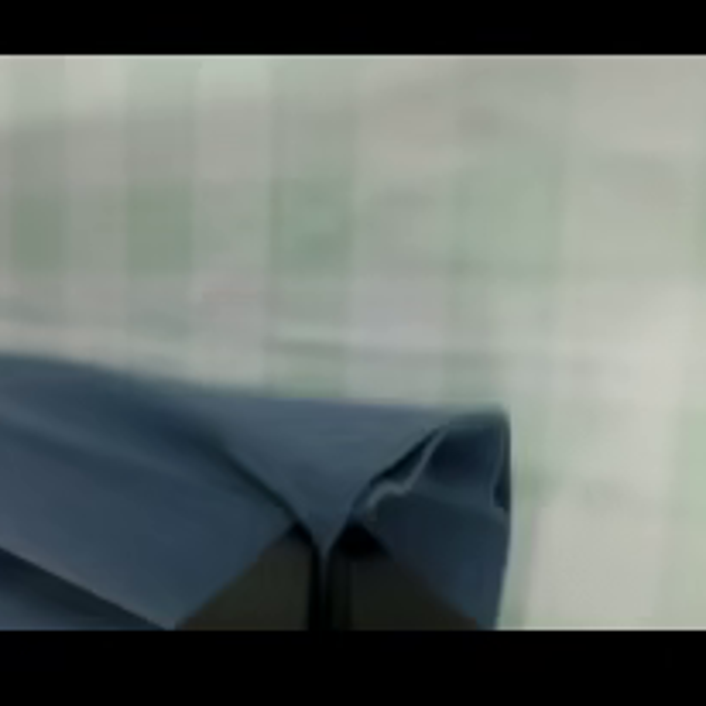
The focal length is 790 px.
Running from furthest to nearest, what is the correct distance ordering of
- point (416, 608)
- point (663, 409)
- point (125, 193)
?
point (125, 193) > point (663, 409) > point (416, 608)

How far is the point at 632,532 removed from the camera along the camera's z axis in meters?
0.257

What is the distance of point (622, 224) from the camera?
250 mm

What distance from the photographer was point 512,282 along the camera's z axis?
0.876ft

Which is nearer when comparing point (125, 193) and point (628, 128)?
point (628, 128)

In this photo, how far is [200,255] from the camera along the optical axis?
32.8 centimetres

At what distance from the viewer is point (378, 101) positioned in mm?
285

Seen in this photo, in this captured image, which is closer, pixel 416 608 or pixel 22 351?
pixel 416 608

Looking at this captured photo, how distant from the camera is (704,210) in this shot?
0.791 feet

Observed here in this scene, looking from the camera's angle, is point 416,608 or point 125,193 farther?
point 125,193

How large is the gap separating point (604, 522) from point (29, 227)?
290mm

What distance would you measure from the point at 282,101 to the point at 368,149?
42mm

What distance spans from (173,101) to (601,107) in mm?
172

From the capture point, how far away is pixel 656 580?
25.4 cm

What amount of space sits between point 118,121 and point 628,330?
9.07 inches

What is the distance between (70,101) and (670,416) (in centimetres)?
28.5

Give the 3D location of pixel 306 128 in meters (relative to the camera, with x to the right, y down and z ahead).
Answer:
(-0.018, -0.085, 0.299)

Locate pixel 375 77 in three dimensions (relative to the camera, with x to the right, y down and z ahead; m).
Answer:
(0.008, -0.098, 0.285)

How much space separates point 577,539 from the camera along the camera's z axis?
266 millimetres

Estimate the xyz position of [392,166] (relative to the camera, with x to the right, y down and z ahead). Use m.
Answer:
(0.014, -0.067, 0.284)

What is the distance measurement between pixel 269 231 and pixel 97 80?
114mm

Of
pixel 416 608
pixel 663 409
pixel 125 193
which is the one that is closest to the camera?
pixel 416 608

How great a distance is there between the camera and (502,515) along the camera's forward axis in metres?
0.276
